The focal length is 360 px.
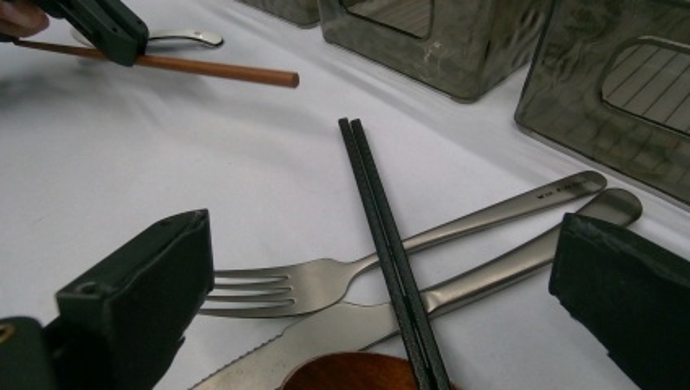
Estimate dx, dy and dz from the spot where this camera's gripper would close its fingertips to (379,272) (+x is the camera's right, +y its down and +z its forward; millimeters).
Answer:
(6, 26, 38)

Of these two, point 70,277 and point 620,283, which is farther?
point 70,277

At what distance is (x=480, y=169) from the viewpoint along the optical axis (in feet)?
0.600

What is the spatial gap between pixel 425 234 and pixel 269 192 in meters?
0.085

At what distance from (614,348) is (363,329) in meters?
0.080

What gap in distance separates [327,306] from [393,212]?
5.6 centimetres

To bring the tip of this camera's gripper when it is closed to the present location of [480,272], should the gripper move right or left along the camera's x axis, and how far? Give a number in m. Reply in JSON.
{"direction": "right", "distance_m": 0.045}

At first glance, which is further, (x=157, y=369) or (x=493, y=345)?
(x=493, y=345)

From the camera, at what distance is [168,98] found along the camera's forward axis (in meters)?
0.266

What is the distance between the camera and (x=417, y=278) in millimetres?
146

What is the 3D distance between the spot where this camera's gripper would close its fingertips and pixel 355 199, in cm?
6.7

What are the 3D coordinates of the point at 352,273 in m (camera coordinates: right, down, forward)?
(0.003, 0.033, 0.150)

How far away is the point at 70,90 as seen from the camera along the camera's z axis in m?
0.292

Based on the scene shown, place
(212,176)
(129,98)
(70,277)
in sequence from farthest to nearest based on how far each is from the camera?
(129,98)
(212,176)
(70,277)

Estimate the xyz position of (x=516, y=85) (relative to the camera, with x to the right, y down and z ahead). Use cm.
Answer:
(11.1, -7.1, 22.7)

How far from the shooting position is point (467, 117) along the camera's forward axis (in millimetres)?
212

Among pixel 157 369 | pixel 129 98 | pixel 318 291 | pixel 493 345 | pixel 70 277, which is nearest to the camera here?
pixel 157 369

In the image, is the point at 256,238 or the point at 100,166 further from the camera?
the point at 100,166

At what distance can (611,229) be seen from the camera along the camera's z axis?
0.073 metres

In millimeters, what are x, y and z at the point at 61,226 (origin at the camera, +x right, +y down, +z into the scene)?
(-154, 17, 191)

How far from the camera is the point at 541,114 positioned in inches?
7.26

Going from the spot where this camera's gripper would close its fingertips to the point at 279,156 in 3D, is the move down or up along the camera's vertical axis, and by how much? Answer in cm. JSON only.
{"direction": "up", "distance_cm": 2.9}

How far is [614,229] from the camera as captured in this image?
73 mm

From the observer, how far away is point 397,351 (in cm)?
12.8

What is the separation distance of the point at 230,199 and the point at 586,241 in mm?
161

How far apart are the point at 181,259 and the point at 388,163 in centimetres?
13.8

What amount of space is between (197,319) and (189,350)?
1.2 cm
